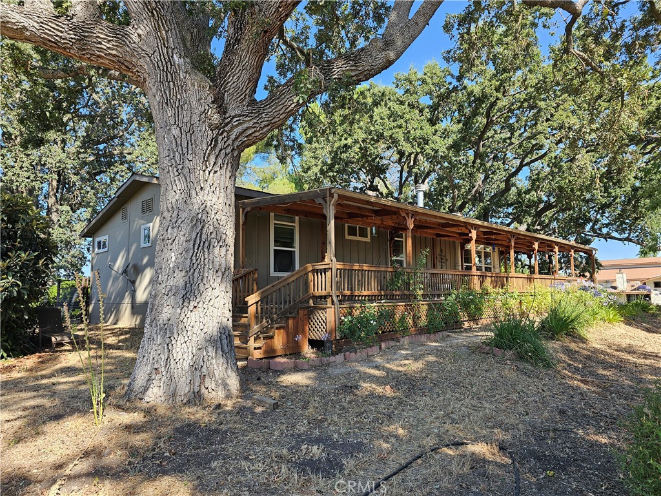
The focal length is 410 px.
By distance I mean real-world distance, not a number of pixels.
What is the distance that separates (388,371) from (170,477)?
3.89 meters

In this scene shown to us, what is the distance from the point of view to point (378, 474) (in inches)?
133

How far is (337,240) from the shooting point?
1272cm

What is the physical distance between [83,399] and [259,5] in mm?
5678

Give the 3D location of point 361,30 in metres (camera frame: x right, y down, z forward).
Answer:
(0.71, -5.02, 9.52)

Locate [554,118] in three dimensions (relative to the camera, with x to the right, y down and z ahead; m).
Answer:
(9.80, -5.66, 18.06)

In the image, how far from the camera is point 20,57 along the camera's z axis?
8.10 meters

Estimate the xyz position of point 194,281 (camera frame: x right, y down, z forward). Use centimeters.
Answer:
(-170, 41, 516)

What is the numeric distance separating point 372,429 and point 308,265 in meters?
4.52

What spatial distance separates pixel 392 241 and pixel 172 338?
34.9 ft

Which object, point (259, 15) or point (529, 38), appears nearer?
point (259, 15)

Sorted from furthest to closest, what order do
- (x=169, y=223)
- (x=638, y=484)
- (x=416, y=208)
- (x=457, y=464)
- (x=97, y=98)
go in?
(x=97, y=98) > (x=416, y=208) > (x=169, y=223) > (x=457, y=464) > (x=638, y=484)

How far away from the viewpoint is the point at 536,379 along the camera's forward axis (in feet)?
19.9

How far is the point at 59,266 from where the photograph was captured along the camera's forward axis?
21.0m

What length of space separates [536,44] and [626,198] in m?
12.5

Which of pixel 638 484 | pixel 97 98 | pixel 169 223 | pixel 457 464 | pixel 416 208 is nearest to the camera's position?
pixel 638 484

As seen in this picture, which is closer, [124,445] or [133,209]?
[124,445]

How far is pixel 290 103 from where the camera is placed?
19.2ft

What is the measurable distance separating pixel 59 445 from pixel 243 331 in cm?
456

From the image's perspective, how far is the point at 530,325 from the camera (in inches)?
290

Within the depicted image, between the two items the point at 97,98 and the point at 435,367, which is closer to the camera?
the point at 435,367

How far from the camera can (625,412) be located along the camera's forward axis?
4895mm

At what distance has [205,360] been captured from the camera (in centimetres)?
505
